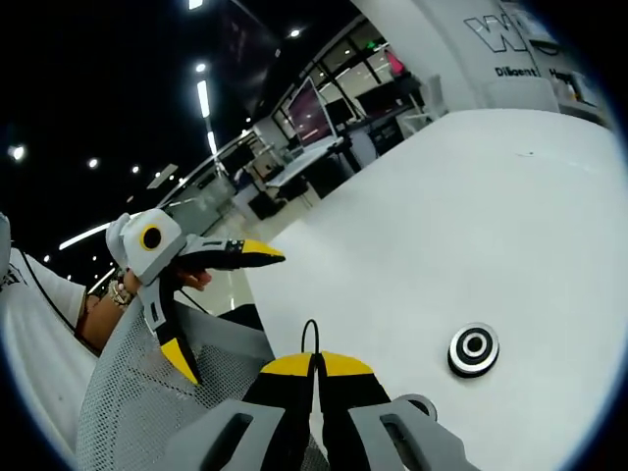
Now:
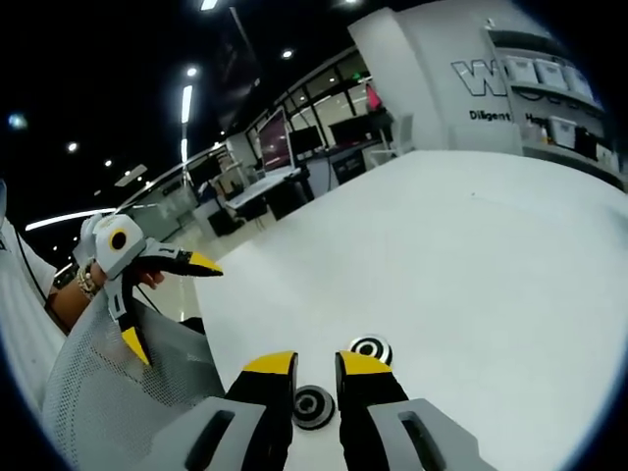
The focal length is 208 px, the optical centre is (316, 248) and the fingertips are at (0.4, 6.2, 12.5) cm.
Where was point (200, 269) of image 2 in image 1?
[256, 257]
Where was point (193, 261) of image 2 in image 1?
[247, 249]
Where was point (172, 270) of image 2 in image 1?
[220, 265]
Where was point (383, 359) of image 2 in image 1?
[492, 355]
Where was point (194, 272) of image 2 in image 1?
[248, 263]
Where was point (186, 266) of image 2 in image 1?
[239, 256]
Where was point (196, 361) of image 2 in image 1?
[255, 361]
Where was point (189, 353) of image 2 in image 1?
[246, 354]
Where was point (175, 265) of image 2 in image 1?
[225, 258]
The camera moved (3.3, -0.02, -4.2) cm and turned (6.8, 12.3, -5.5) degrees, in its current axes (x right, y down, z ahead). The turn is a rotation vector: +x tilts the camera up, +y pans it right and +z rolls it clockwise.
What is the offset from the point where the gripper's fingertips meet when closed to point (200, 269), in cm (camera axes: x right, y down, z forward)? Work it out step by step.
Match in image 1: (256, 257)
Lens distortion: too large to triangulate
Depth by eye ~ 23.2 cm
Right of the camera ~ -14.6 cm
Down from the camera ~ 2.6 cm
From the fingertips = (right, down, depth) - fingertips = (-14.6, 2.6, 23.2) - (0.4, 6.2, 12.5) = (-15.0, -3.6, 10.7) cm
Between the fingers? no
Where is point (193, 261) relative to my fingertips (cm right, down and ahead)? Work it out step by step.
Match in image 1: (247, 249)
Lens distortion: too large to triangulate
Depth by eye ~ 23.0 cm
Right of the camera ~ -15.6 cm
Down from the camera ~ 1.6 cm
From the fingertips = (right, down, depth) - fingertips = (-15.6, 1.6, 23.0) - (0.4, 6.2, 12.5) = (-16.0, -4.6, 10.5) cm
Between the fingers? no
